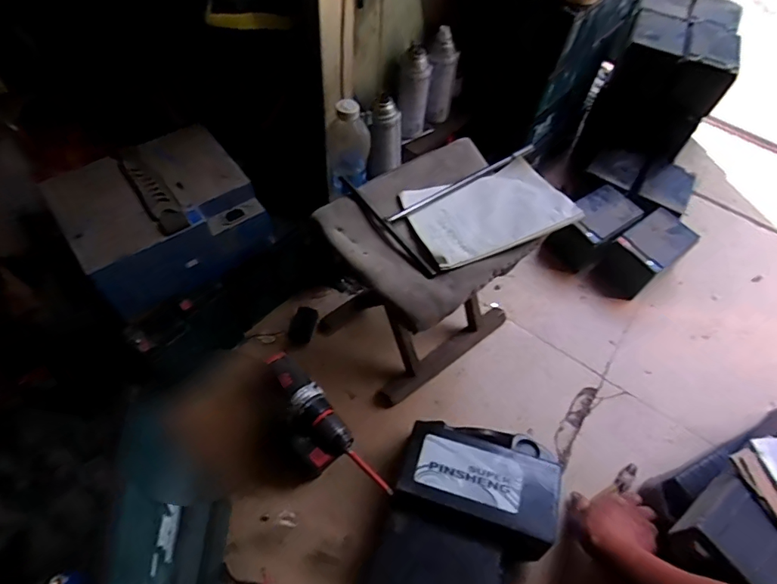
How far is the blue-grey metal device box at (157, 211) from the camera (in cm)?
66.5
